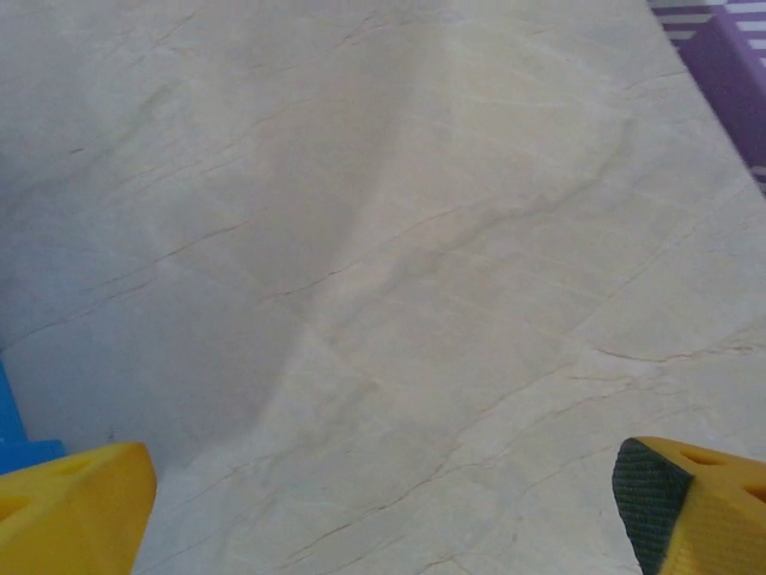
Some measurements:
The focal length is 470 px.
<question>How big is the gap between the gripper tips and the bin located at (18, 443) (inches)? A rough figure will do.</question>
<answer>5</answer>
